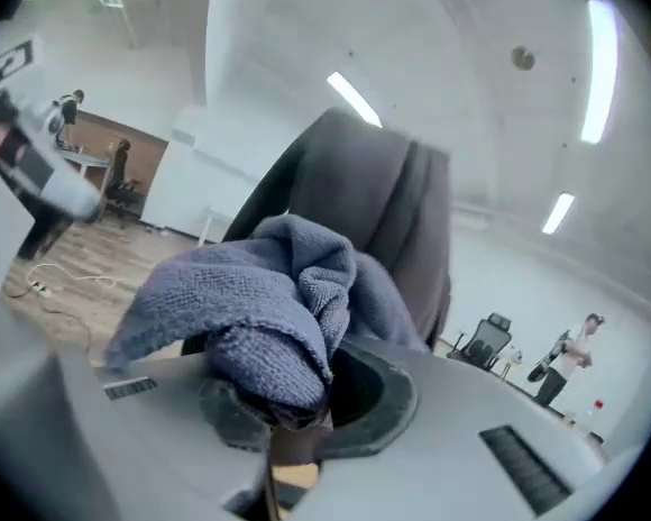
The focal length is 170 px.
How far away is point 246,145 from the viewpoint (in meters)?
2.424

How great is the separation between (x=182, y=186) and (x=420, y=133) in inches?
168.12

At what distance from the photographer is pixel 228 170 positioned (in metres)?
2.462

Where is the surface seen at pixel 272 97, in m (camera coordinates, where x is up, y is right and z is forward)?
(2.930, -0.910, 2.193)

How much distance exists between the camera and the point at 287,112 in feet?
8.180

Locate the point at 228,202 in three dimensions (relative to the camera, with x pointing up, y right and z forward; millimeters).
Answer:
(1047, -1769, 2713)

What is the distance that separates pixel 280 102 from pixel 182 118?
1730mm

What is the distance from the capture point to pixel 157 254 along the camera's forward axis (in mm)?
1563

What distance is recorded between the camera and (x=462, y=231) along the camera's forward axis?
374.3 cm

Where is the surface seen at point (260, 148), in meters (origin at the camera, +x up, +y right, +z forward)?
(2.030, -1.154, 2.590)

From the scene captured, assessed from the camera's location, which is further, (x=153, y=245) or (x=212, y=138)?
(x=212, y=138)

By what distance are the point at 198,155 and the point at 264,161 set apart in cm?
118.1

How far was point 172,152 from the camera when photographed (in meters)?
1.782

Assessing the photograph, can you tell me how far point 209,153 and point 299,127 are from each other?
69.39 inches

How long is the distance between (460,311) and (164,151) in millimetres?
6603

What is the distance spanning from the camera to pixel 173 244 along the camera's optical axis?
2.023 meters

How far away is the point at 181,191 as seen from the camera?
2148 millimetres

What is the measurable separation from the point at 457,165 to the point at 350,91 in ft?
8.564

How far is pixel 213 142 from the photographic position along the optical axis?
2097 mm
